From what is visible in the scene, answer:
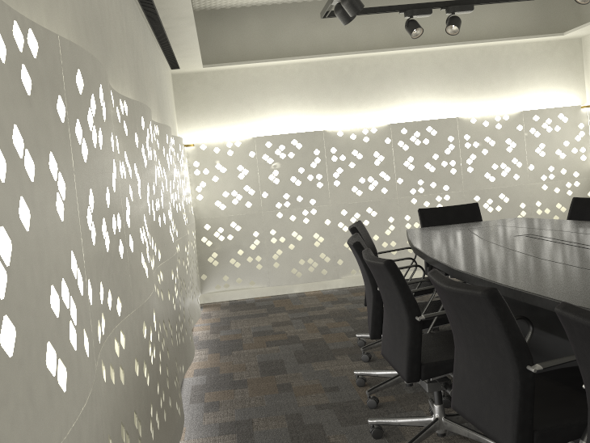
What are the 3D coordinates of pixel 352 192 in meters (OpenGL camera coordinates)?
(0.50, 0.25, -6.24)

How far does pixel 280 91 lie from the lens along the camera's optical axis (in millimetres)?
6279

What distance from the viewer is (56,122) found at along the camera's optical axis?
128 centimetres

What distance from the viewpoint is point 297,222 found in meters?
6.24

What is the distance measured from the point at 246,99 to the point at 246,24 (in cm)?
65

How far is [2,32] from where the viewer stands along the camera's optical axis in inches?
41.3

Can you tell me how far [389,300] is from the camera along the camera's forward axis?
2.68m

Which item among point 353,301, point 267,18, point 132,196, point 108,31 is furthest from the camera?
point 267,18

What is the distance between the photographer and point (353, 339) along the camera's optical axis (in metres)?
4.53

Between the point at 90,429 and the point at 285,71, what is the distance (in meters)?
5.33

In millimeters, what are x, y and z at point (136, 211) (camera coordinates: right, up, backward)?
(-500, 32, -2257)

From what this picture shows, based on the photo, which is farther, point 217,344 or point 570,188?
point 570,188

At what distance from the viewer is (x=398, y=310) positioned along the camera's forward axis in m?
2.62

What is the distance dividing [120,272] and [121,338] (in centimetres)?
32

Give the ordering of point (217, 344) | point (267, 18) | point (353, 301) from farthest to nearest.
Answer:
point (267, 18)
point (353, 301)
point (217, 344)

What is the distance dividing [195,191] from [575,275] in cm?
411

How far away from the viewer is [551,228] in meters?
3.83

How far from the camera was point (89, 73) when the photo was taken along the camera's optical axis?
61.2 inches

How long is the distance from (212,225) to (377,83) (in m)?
1.92

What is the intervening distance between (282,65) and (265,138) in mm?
682

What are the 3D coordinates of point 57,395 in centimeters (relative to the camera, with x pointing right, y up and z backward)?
(-34, -25, -102)

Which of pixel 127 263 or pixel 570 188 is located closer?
pixel 127 263

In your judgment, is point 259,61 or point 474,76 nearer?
point 259,61
